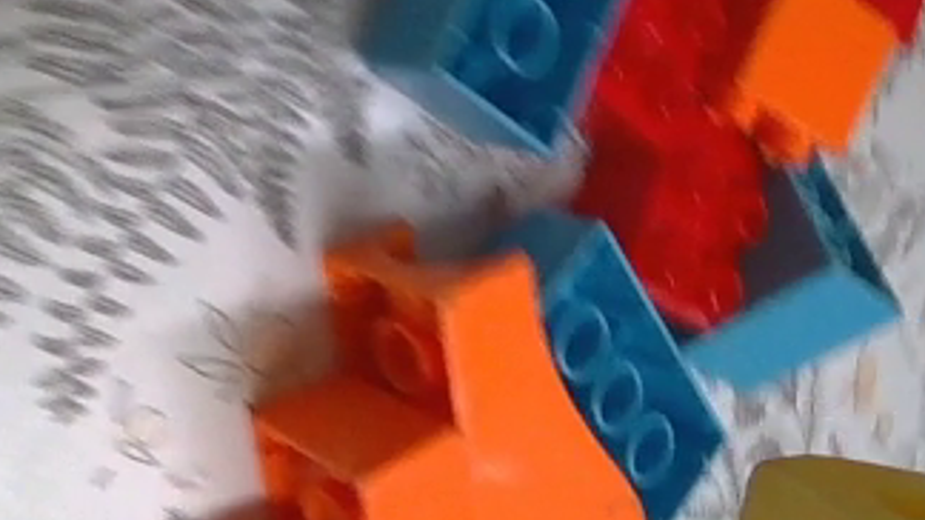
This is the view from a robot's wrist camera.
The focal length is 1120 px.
Query: If the robot must leave behind whichever item appears nearer the bottom of the photo, which of the orange lego at <449, 338> or the orange brick at <817, 52> does it take?
Result: the orange brick
Query: With x increasing toward the image's left edge, which of the blue brick at <492, 30> or the orange brick at <817, 52> has the smaller x?
Result: the orange brick
Query: If I flick the orange brick at <817, 52> sideways toward whichever left-or-right border of the image is closest, does it go right or left?
Result: right
